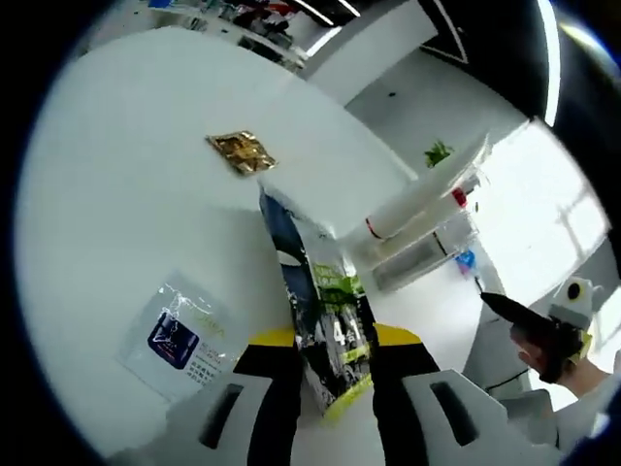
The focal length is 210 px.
Which is farther out, the white tube at (427, 189) or the surface at (431, 278)?
The surface at (431, 278).
camera to the surface at (238, 253) distance pls
~12.5 cm.
Looking at this photo, what's the depth of the small gold foil packet at (241, 152)?
~17.8 cm.
Which one is farther, camera-wise: the green-and-black sachet at (320, 311) or the surface at (414, 187)?
The surface at (414, 187).
distance from the green-and-black sachet at (320, 311) to the small gold foil packet at (241, 152)?
~16.4 cm.
Report the point-to-point distance between the surface at (239, 316) and the white tube at (427, 189).
~17.4 cm.
